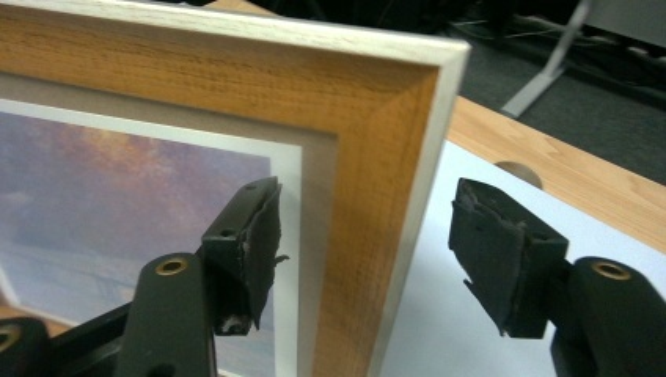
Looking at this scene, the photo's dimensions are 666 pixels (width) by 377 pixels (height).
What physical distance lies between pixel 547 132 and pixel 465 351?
1269 millimetres

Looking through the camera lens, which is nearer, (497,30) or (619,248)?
(619,248)

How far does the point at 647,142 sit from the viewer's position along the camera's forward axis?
1194 mm

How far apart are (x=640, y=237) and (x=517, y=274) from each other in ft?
0.99

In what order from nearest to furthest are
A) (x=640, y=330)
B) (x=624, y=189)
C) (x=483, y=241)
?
1. (x=640, y=330)
2. (x=483, y=241)
3. (x=624, y=189)

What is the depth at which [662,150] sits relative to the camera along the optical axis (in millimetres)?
1171

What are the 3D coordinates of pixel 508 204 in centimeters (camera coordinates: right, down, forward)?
(4.2, 0.4, 8.1)

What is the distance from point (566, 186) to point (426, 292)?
0.19 metres

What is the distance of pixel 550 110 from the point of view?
1.31 meters

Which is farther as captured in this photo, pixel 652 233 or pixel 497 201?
pixel 652 233

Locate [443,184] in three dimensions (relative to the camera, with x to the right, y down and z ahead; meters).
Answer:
(0.096, -0.003, 0.295)

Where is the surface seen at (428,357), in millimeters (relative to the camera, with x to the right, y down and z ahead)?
(58, 104, 208)

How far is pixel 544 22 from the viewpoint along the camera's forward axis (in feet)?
5.38

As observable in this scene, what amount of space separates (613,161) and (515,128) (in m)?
1.07

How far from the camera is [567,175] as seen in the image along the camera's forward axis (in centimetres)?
32.5

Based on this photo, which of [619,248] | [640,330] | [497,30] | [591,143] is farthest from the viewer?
[497,30]

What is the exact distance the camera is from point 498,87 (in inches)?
54.82

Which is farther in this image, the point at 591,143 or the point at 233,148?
the point at 591,143

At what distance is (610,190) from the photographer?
0.31 meters

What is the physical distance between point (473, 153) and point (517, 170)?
4.4cm

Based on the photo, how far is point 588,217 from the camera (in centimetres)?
27.3

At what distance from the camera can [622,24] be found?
3.889 feet

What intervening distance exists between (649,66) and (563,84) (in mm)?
372
